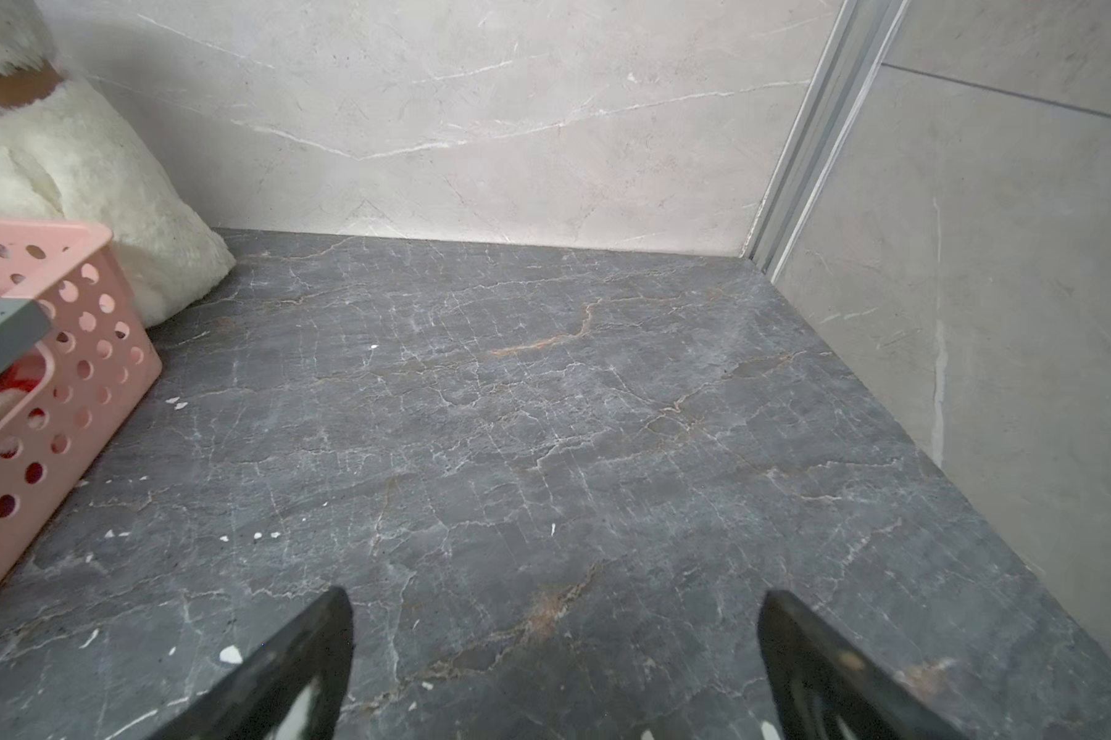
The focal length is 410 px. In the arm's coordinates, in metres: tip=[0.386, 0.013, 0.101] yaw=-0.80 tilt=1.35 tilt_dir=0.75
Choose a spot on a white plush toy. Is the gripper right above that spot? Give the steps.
White plush toy: pixel (78, 168)
Spot straight below the gripper: (537, 722)
Gap right in the picture ≈ -0.264 m
Gap up in the picture ≈ 0.188 m
Picture right, in the arm's axes = (cos(yaw), sin(yaw)) = (cos(-0.80), sin(-0.80)) = (0.697, -0.717)
Picture up, in the arm's axes = (-sin(yaw), cos(yaw)) = (0.717, 0.697)
Move = gap right × picture right + gap up × picture up = -0.264 × (0.697, -0.717) + 0.188 × (0.717, 0.697) = (-0.049, 0.320) m
Target = tip + move = (0.386, 0.013) + (-0.049, 0.320) = (0.337, 0.333) m
Length of the move = √((-0.049)² + 0.320²) = 0.324 m
Lined up (within 0.02 m)? 0.324 ≥ 0.02, so no
